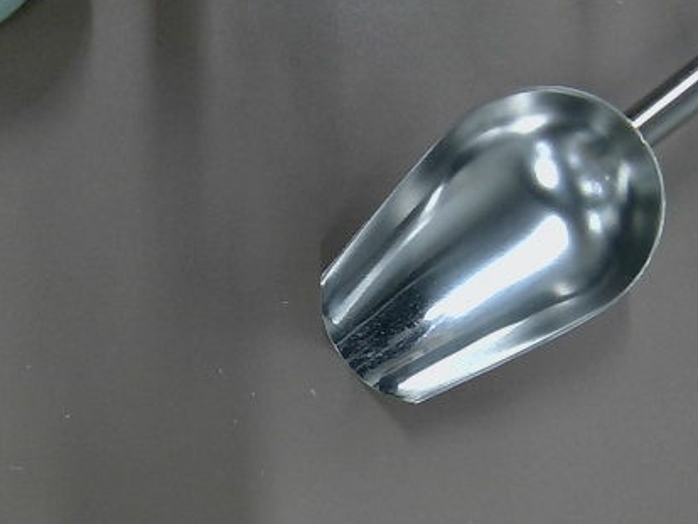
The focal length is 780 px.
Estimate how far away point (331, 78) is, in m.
0.359
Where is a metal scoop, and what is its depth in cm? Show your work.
Position in the image: (521, 226)
Edges: (544, 87), (638, 276)
Size in pixels = sqrt((638 - 544)**2 + (276 - 87)**2) = 211 px
True size ~ 8.4 cm
Distance = focal length * true size / size in pixels = 780 * 8.4 / 211 = 31.1 cm
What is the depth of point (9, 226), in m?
0.368
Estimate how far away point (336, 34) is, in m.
0.360
